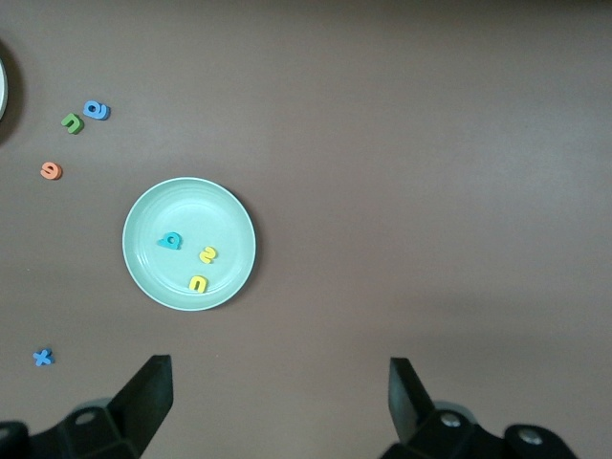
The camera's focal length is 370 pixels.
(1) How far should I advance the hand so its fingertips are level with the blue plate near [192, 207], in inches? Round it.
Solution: 16 inches
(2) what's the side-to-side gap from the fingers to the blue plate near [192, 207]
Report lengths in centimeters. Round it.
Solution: 16 centimeters left
